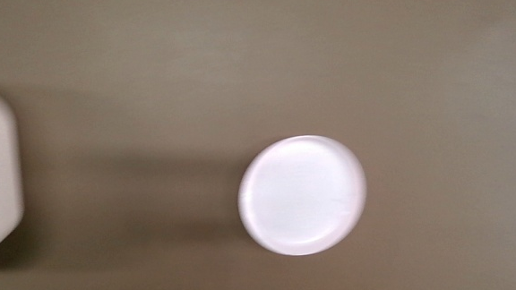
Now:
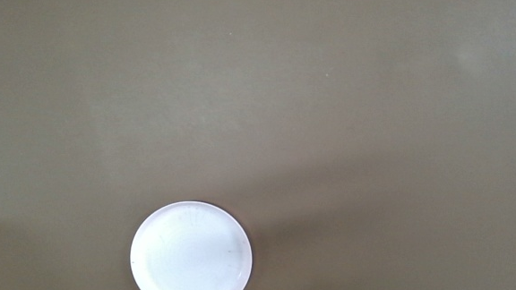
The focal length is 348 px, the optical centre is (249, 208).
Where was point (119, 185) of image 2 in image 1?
[254, 101]
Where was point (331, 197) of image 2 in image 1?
[440, 172]
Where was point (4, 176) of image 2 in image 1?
[132, 51]
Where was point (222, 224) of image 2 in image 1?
[338, 171]
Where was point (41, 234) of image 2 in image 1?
[153, 129]
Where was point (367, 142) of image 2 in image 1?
[488, 131]
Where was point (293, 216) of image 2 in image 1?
[403, 180]
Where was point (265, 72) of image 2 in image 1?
[432, 32]
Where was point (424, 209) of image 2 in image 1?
[507, 206]
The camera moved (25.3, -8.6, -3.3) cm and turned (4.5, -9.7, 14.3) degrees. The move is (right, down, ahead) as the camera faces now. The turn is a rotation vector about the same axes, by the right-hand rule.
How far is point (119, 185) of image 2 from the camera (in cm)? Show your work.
Same point in image 1: (254, 101)
Lens distortion: small
With the camera's turn undone = (254, 101) rotated by (-4.5, 9.7, -14.3) degrees = (289, 124)
Disparity in x = 289 - 119 = 170 px
Pixels from centre = 289 - 249 = 40 px
Depth = (focal length * move right - pixels from centre * move ahead) / disparity = (348 * 25.3 - 40 * (-3.3)) / 170 = (8804.4 - (-132)) / 170 = 8936.4 / 170 = 52.6 cm
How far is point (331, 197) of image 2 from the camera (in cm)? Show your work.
Same point in image 1: (440, 172)
Lens distortion: small
With the camera's turn undone = (440, 172) rotated by (-4.5, 9.7, -14.3) degrees = (508, 138)
Disparity in x = 508 - 331 = 177 px
Pixels from centre = 508 - 249 = 259 px
Depth = (focal length * move right - pixels from centre * move ahead) / disparity = (348 * 25.3 - 259 * (-3.3)) / 177 = (8804.4 - (-854.7)) / 177 = 9659.1 / 177 = 54.6 cm
